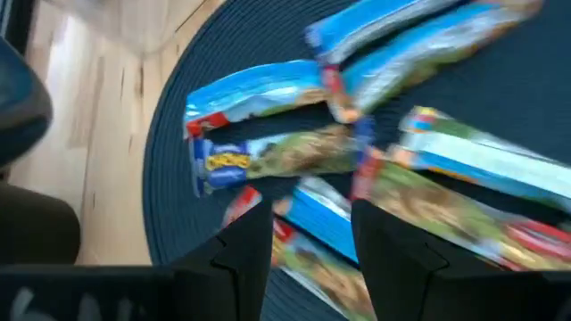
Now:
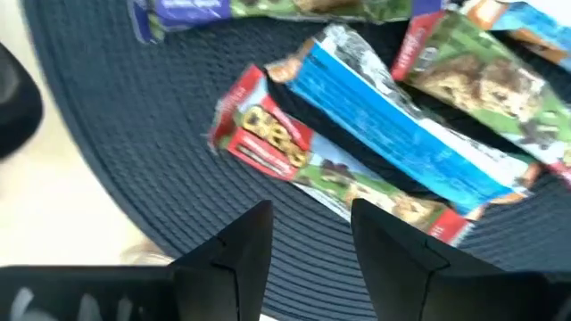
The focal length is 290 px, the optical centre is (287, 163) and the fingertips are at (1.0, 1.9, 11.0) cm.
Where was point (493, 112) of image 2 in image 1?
[430, 223]
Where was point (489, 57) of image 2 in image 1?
[417, 186]
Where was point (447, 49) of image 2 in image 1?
[385, 182]
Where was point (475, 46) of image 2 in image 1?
[406, 180]
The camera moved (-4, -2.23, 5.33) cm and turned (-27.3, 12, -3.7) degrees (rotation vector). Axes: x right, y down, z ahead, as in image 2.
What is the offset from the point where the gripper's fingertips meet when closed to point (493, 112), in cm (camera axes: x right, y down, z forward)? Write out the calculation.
In image 1: (430, 223)
Lens distortion: small
Corrected for the turn = (430, 223) rotated by (27.3, -12, 3.7) degrees = (361, 89)
Shift in x = 361 − 493 = -132 px
Pixels from centre = 361 − 287 = 74 px
Depth = (focal length × move right − pixels from centre × move ahead) / shift = (290 × (-4) − 74 × 5.33) / (-132) = (-1160 − 394.42) / (-132) = -1554.42 / (-132) = 11.8 cm
Right of the camera = (x − centre x) × depth / focal length = (493 − 287) × 11.8 / 290 = 8.4 cm
Down from the camera = (y − centre y) × depth / focal length = (112 − 163) × 11.8 / 290 = -2.1 cm
Offset = (right, down, depth) − fingertips = (8.4, -2.1, 11.8) − (1.0, 1.9, 11.0) = (7.4, -4.0, 0.8) cm
Would closing now pinch that exact spot? no
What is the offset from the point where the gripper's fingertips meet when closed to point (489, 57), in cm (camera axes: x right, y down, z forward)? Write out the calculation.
In image 1: (417, 186)
Lens distortion: small
Corrected for the turn = (417, 186) rotated by (27.3, -12, 3.7) degrees = (358, 51)
Shift in x = 358 − 489 = -131 px
Pixels from centre = 358 − 287 = 71 px
Depth = (focal length × move right − pixels from centre × move ahead) / shift = (290 × (-4) − 71 × 5.33) / (-131) = (-1160 − 378.43) / (-131) = -1538.43 / (-131) = 11.7 cm
Right of the camera = (x − centre x) × depth / focal length = (489 − 287) × 11.7 / 290 = 8.1 cm
Down from the camera = (y − centre y) × depth / focal length = (57 − 163) × 11.7 / 290 = -4.3 cm
Offset = (right, down, depth) − fingertips = (8.1, -4.3, 11.7) − (1.0, 1.9, 11.0) = (7.1, -6.2, 0.7) cm
Would closing now pinch that exact spot? no
